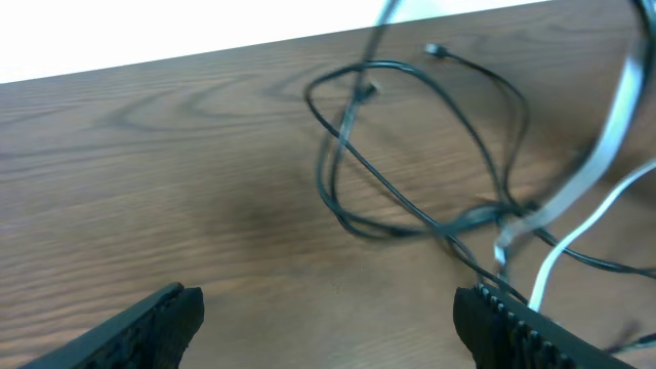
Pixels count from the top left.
> Calculate the distance from point column 200, row 275 to point column 558, row 351.
Options: 317mm | 498mm
317mm
> Ranking point column 290, row 351 and point column 597, row 113 by distance from the camera, which comes out farther?
Options: point column 597, row 113 | point column 290, row 351
point column 597, row 113
> Of the two, point column 607, row 324 and point column 101, row 59, which is closest to the camera?
Options: point column 101, row 59 | point column 607, row 324
point column 607, row 324
> Which is nearer to us in this shot, point column 200, row 275 or point column 558, row 351?
Options: point column 200, row 275 | point column 558, row 351
point column 558, row 351
> please estimate depth for point column 458, row 164
Options: 412mm | 222mm
412mm
> What is the direct line distance between point column 101, row 59 and point column 458, row 164?
Options: 192mm | 121mm | 484mm | 305mm
484mm
